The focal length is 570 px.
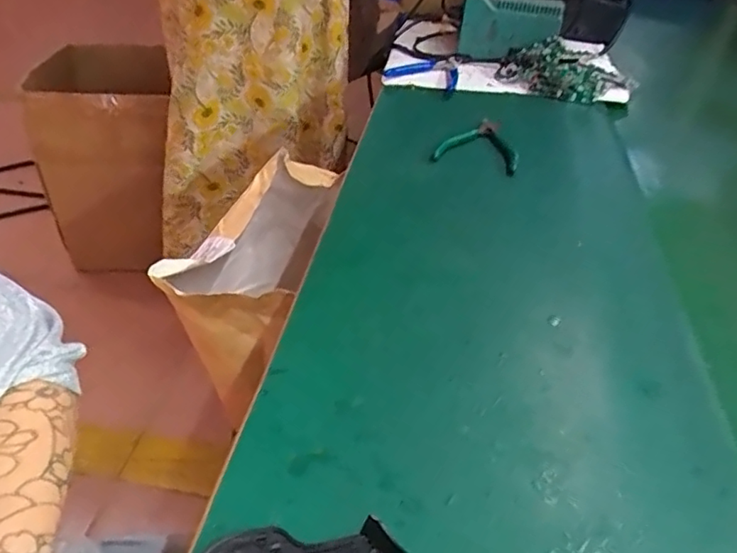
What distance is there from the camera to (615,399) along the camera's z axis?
0.37 metres

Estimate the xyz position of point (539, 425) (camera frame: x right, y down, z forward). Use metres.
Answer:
(0.106, 0.092, 0.350)

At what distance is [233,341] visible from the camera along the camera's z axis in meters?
0.63

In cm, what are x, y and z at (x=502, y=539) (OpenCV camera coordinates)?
(7.1, 14.0, 30.3)

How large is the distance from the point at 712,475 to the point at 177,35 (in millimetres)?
901

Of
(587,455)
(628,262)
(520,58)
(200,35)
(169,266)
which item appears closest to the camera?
(587,455)

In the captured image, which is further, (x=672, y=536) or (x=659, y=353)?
(x=659, y=353)

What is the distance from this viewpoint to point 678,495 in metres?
0.32

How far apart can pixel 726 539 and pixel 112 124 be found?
1.39 metres

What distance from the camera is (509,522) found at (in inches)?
12.19

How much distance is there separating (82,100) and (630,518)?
140.2cm

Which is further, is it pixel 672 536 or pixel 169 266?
pixel 169 266

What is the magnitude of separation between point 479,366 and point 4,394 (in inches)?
11.41

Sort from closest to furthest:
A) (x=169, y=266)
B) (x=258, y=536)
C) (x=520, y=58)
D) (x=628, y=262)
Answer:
(x=258, y=536) → (x=628, y=262) → (x=169, y=266) → (x=520, y=58)

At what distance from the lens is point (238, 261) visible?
2.673 ft

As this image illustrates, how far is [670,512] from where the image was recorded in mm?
311

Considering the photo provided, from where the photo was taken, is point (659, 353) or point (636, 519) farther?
point (659, 353)

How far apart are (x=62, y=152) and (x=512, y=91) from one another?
1.11 meters

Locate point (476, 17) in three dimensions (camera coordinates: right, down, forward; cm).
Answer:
(15.6, -37.3, 81.7)

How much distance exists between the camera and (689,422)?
35.2 cm

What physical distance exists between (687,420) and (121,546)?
423mm

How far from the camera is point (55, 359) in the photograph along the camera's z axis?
35.0 centimetres

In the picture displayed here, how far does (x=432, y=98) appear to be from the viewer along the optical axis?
760 mm
